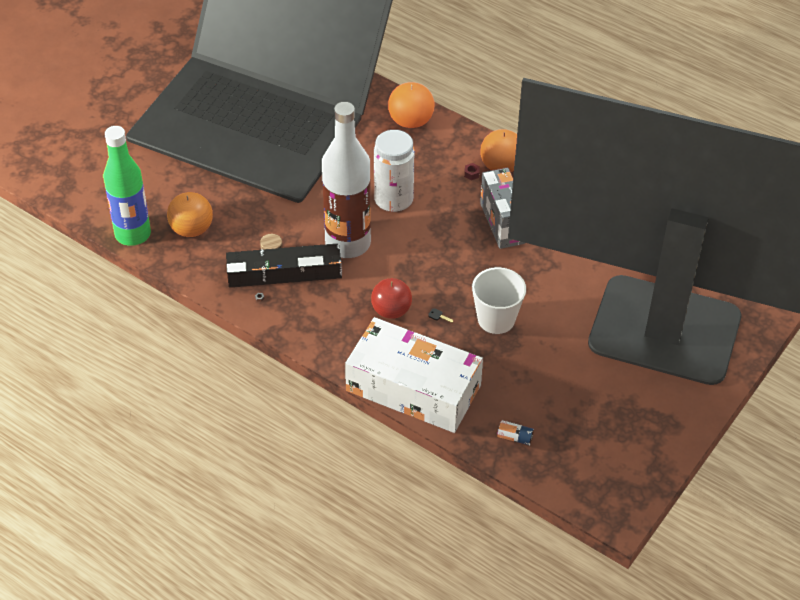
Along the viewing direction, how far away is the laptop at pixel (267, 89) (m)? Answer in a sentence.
The depth is 2.85 m.
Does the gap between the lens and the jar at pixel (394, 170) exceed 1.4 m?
Yes
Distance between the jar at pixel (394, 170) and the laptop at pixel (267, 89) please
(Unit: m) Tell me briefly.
Close to 0.38 m.
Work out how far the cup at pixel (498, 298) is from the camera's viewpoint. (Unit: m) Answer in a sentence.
I'd say 2.53 m.
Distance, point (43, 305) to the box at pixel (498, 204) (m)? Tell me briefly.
Around 1.18 m, point to point.
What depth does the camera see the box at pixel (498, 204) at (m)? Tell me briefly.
Maybe 2.59 m.
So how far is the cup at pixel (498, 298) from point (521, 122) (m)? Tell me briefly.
Estimated: 0.36 m.
